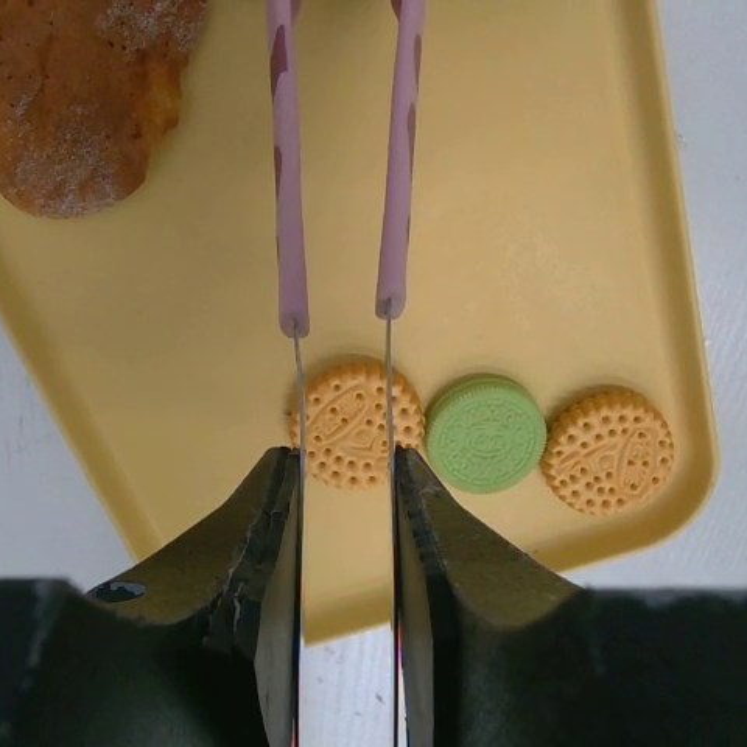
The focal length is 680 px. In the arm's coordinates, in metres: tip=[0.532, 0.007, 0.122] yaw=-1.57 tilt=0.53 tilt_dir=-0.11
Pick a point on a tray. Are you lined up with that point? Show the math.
Tray: at (553, 294)
Going straight down, the gripper lands at: (338, 338)
Error right in the image ≈ 0.076 m
Error up in the image ≈ 0.015 m
Image right, in the arm's axes = (cos(yaw), sin(yaw)) = (cos(-1.57), sin(-1.57)) = (0.001, -1.000)
Image up, in the arm's axes = (-sin(yaw), cos(yaw)) = (1.000, 0.001)
Move = error right · image right + error up · image up = 0.076 · (0.001, -1.000) + 0.015 · (1.000, 0.001) = (0.015, -0.076) m
Target = tip + move = (0.532, 0.007) + (0.015, -0.076) = (0.547, -0.069) m
Length of the move = √(0.015² + (-0.076)²) = 0.077 m
Lined up (within 0.02 m)? 0.077 ≥ 0.02, so no
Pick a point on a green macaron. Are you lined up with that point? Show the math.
Green macaron: at (483, 420)
Going straight down, the gripper lands at: (338, 338)
Error right in the image ≈ 0.052 m
Error up in the image ≈ -0.030 m
Image right, in the arm's axes = (cos(yaw), sin(yaw)) = (cos(-1.57), sin(-1.57)) = (0.001, -1.000)
Image up, in the arm's axes = (-sin(yaw), cos(yaw)) = (1.000, 0.001)
Move = error right · image right + error up · image up = 0.052 · (0.001, -1.000) + (-0.030) · (1.000, 0.001) = (-0.030, -0.052) m
Target = tip + move = (0.532, 0.007) + (-0.030, -0.052) = (0.502, -0.045) m
Length of the move = √((-0.030)² + (-0.052)²) = 0.060 m
Lined up (within 0.02 m)? 0.060 ≥ 0.02, so no
